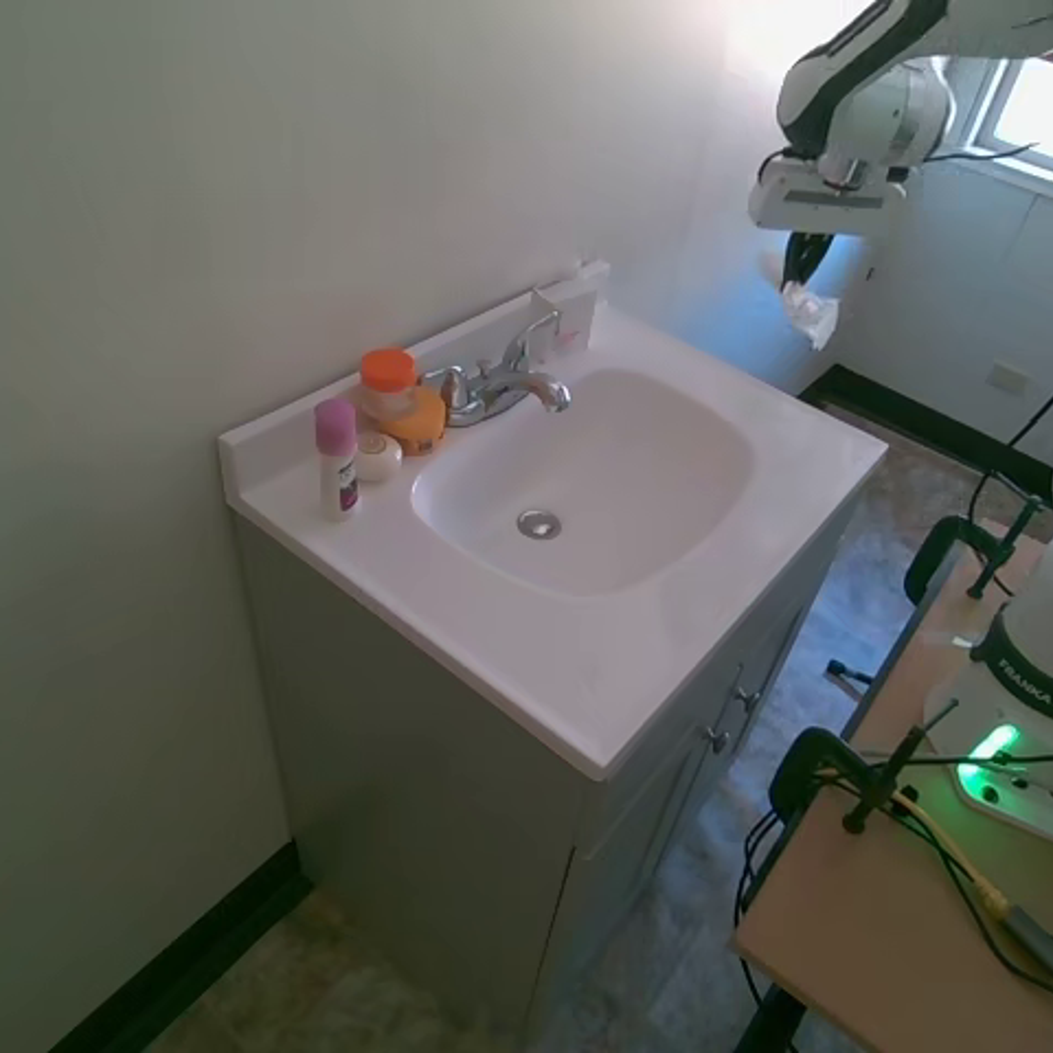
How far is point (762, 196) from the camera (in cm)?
103.4
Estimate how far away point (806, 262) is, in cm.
112.7
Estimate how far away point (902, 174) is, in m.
1.036
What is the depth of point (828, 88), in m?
0.833
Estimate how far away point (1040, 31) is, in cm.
68.3
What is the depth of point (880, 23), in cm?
76.3
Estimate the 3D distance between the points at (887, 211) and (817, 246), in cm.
9.3
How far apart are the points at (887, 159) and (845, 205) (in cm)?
15.3
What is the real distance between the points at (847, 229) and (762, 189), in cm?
14.1
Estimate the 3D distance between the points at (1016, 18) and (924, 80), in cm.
20.0
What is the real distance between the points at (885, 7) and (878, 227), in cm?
37.2
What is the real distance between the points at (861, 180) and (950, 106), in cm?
14.8
